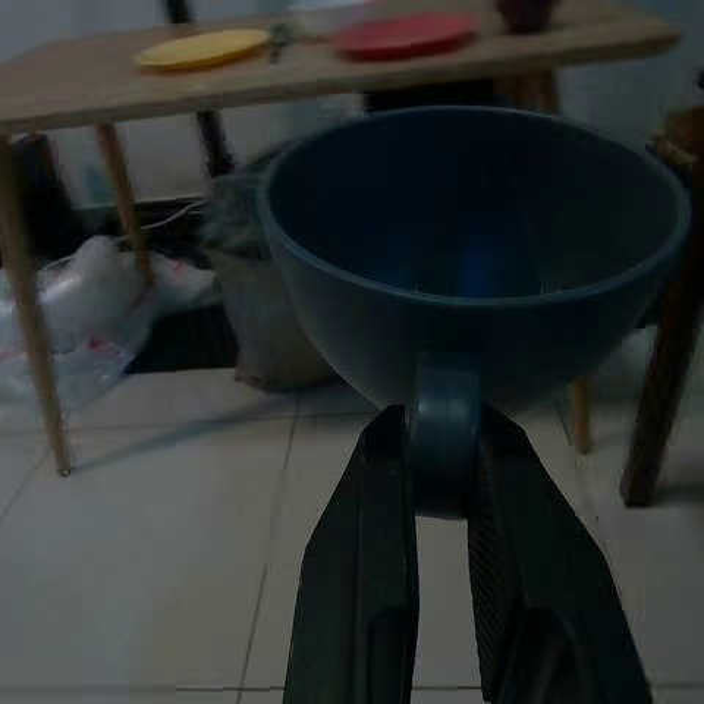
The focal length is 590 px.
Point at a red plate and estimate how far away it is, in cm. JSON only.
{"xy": [417, 35], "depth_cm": 78.6}
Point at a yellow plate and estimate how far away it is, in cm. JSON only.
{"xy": [219, 47], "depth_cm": 88.9}
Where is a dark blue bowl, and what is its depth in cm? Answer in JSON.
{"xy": [508, 241], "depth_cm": 17.4}
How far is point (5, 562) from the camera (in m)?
1.03
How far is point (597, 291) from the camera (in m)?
0.10
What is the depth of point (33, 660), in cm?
88.7
